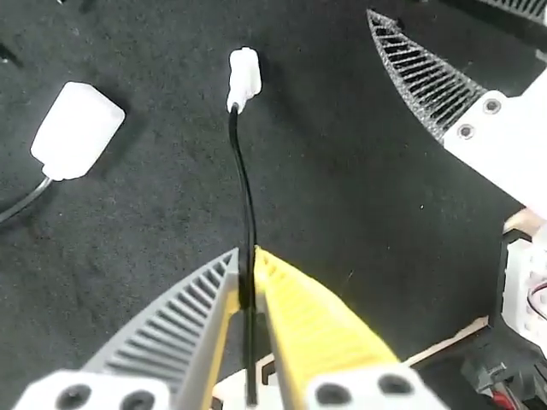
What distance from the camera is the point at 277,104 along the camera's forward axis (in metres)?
0.23

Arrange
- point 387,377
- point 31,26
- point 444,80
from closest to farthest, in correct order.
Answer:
point 387,377, point 444,80, point 31,26

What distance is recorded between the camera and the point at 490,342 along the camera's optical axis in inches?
9.93

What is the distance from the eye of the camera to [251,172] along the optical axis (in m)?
0.24

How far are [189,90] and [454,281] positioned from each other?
203mm

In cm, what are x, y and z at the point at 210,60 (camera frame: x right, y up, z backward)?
(-3.1, 8.1, -22.7)

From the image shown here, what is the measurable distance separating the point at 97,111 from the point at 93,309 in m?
0.13

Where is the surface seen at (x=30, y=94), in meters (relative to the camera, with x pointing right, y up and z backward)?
(-0.138, 0.062, -0.231)

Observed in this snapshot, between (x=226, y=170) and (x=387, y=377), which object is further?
(x=226, y=170)

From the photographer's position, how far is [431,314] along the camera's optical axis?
253mm

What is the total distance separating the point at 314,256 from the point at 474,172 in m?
0.11

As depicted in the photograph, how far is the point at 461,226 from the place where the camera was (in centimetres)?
24.3

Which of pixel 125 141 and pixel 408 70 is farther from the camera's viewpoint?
pixel 125 141

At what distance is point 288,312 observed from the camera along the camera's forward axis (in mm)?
100

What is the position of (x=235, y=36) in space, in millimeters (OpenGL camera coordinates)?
(-17, 94, -225)

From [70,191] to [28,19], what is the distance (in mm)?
102

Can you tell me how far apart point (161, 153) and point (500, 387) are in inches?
10.44

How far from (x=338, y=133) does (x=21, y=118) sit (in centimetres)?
18.9

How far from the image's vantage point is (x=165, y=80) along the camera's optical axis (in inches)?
9.03

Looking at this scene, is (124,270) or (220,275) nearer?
(220,275)

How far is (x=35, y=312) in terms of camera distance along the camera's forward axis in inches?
9.98

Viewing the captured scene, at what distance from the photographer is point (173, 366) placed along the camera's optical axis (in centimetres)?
7.9

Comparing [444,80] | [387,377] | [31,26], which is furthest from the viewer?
[31,26]
